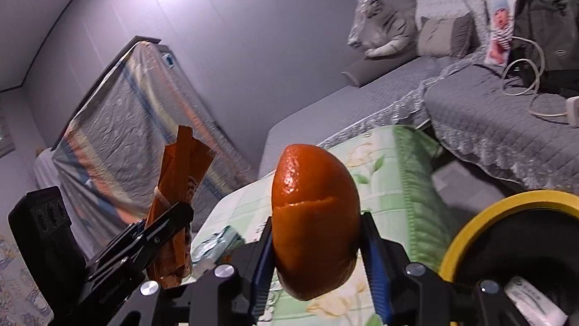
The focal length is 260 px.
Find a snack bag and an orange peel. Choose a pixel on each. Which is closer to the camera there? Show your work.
Snack bag: pixel (181, 176), depth ≈ 17.9 cm
Orange peel: pixel (315, 217), depth ≈ 9.4 cm
Comparison: 9.4 < 17.9
Closer to the camera: orange peel
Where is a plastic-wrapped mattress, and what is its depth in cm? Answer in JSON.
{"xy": [132, 117], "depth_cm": 141.1}
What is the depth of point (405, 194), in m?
0.436
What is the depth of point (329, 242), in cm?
9.5
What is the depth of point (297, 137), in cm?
151.7
